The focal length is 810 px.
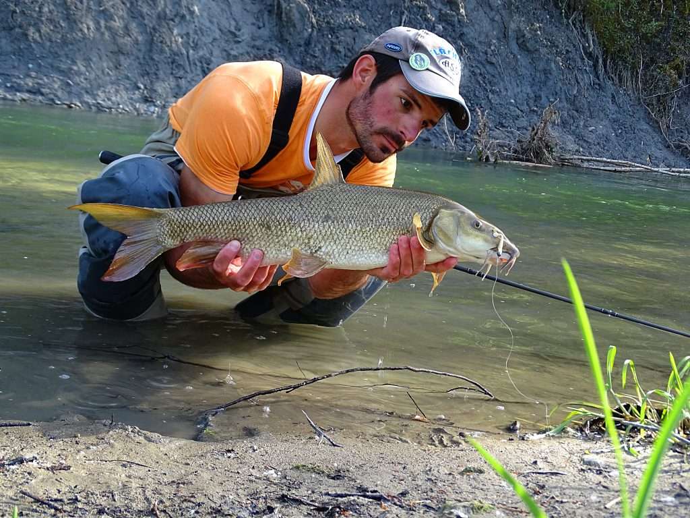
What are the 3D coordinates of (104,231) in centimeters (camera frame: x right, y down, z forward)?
(-120, -14, 404)

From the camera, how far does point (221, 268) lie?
3684 mm

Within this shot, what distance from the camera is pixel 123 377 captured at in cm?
363

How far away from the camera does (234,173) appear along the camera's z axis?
159 inches

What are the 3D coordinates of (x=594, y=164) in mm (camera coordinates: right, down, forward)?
(6430, -2421, 20953)

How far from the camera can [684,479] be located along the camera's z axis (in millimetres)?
2555

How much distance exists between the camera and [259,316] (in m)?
4.84

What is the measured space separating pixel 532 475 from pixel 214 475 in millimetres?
1034

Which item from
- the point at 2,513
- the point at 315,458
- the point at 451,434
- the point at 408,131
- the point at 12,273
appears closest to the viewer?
the point at 2,513

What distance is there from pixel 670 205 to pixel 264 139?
11.2m

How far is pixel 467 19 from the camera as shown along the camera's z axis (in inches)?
994

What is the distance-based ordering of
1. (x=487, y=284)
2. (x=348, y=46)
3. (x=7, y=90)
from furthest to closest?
1. (x=348, y=46)
2. (x=7, y=90)
3. (x=487, y=284)

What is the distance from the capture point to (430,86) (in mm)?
3934

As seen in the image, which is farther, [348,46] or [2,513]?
[348,46]

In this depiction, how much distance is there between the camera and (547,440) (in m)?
3.24

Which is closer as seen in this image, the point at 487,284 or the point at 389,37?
the point at 389,37

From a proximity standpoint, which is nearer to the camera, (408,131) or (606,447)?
(606,447)

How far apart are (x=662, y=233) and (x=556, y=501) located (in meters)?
8.37

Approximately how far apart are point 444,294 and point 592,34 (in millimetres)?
23517

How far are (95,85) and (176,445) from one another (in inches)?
779

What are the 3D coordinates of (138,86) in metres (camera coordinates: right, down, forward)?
(-5.51, -4.60, 21.72)

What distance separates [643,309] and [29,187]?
18.5ft

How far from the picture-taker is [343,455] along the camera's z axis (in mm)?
2861
